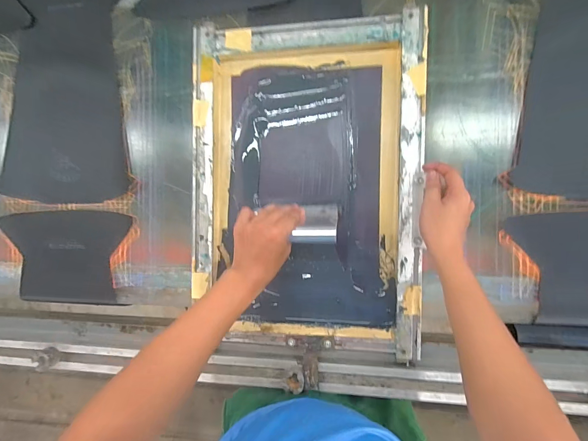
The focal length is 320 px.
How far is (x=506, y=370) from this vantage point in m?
0.34

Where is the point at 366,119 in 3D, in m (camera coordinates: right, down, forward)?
(0.124, -0.173, 0.539)

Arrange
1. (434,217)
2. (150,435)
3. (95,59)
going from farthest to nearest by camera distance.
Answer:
(95,59) → (434,217) → (150,435)

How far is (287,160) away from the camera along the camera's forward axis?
1.869 feet

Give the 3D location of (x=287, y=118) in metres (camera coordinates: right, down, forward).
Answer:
(-0.011, -0.181, 0.564)

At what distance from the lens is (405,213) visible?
512 millimetres

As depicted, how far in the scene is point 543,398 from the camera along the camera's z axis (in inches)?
12.45

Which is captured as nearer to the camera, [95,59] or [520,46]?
[520,46]

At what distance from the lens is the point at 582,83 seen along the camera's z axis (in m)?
0.49

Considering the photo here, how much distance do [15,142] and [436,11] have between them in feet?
2.68

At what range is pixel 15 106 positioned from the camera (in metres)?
0.64

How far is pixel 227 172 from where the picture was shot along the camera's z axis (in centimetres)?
58.9

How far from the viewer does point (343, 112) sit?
545 millimetres

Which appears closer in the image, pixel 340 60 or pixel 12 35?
pixel 340 60

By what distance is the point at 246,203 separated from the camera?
1.902ft

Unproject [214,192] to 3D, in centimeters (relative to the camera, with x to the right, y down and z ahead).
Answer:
(-14.3, -5.1, 57.5)

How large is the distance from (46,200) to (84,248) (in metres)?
0.12

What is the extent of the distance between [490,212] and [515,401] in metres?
0.29

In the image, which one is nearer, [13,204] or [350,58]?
[350,58]

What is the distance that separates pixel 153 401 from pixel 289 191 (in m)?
0.36

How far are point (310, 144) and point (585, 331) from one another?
536 mm

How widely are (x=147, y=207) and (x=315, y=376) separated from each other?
433 millimetres

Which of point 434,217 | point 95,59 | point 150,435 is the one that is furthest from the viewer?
point 95,59
